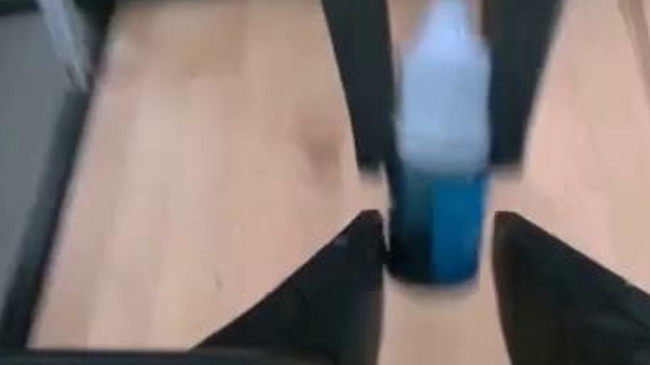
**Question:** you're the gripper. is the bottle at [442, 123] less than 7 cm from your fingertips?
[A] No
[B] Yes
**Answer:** [B] Yes

